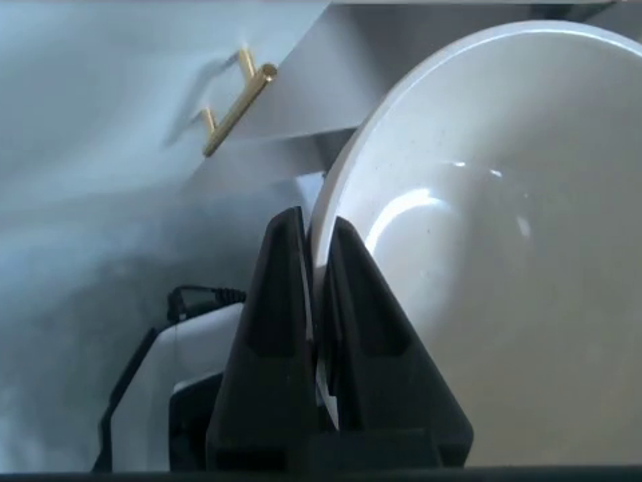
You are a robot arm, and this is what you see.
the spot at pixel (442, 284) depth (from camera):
17.3 cm.
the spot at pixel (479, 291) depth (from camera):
17.7 cm.
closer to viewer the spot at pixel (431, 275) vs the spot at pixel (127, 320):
The spot at pixel (431, 275).
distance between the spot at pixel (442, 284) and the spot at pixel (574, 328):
5.1 cm.
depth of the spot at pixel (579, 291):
17.4 cm.
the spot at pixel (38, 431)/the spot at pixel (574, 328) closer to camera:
The spot at pixel (574, 328).
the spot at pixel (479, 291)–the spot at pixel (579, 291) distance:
3.6 cm.
